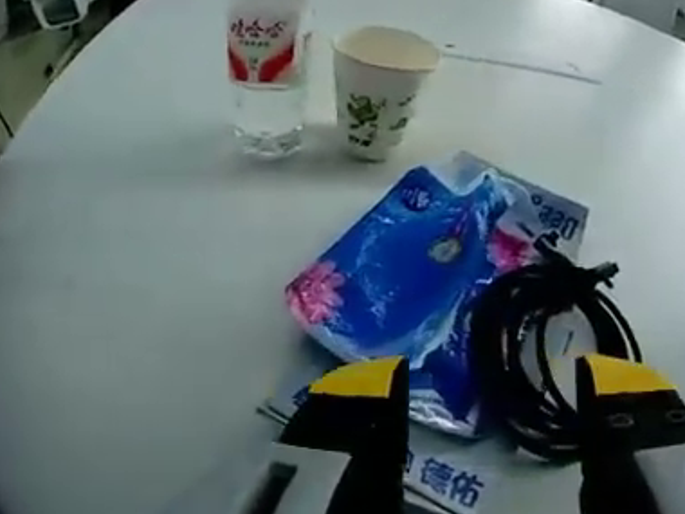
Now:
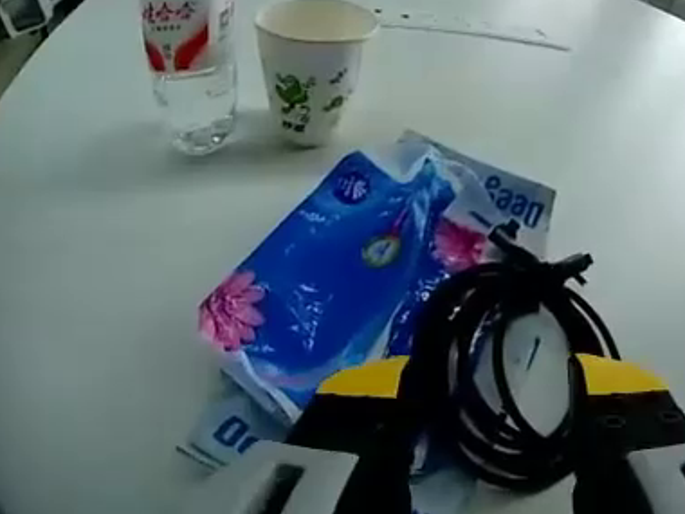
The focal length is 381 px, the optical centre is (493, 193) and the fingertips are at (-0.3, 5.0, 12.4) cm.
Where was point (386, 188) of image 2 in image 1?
[447, 199]
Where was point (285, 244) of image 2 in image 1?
[361, 241]
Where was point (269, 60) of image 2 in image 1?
[343, 81]
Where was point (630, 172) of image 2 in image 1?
[654, 196]
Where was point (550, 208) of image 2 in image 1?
[583, 223]
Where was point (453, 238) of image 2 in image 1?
[501, 245]
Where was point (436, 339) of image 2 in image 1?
[489, 326]
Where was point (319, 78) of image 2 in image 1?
[390, 101]
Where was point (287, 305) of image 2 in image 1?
[364, 291]
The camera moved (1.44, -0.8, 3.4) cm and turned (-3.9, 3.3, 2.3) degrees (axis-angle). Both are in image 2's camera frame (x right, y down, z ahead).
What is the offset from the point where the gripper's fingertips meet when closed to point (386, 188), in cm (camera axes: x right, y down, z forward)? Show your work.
Same point in image 1: (447, 199)
Lens distortion: too large to triangulate
Estimated depth ~ 19.0 cm
Right of the camera ~ -5.5 cm
Down from the camera ~ -0.3 cm
From the fingertips = (right, down, depth) - fingertips = (-5.5, -0.3, 19.0) - (-0.3, 5.0, 12.4) = (-5.2, -5.3, 6.6) cm
Between the fingers? no
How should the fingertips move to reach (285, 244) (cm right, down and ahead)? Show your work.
Same point in image 1: (361, 241)
Lens distortion: too large to triangulate
Estimated depth ~ 14.9 cm
Right of the camera ~ -9.2 cm
Down from the camera ~ 2.2 cm
From the fingertips = (right, down, depth) - fingertips = (-9.2, 2.2, 14.9) - (-0.3, 5.0, 12.4) = (-8.9, -2.8, 2.5) cm
Between the fingers? no
